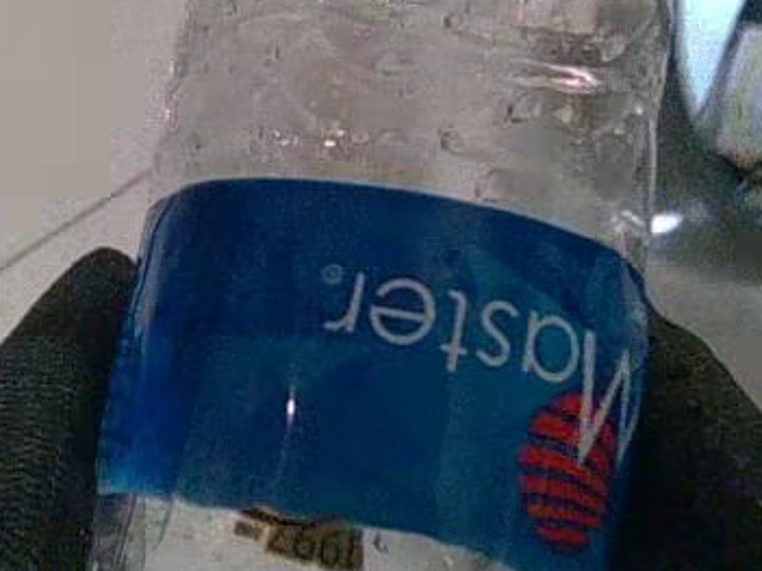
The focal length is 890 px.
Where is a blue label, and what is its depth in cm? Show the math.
Location: (402, 274)
Edge pixels: (127, 318), (636, 418)
Span in the image = √((636 − 127)² + (418 − 318)²) = 519 px
True span ≈ 4.3 cm
Depth = focal length × true span ÷ span in the image = 890 × 4.3 ÷ 519 = 7.4 cm
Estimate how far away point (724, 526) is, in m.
0.067
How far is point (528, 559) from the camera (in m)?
0.067
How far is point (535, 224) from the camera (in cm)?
7.2
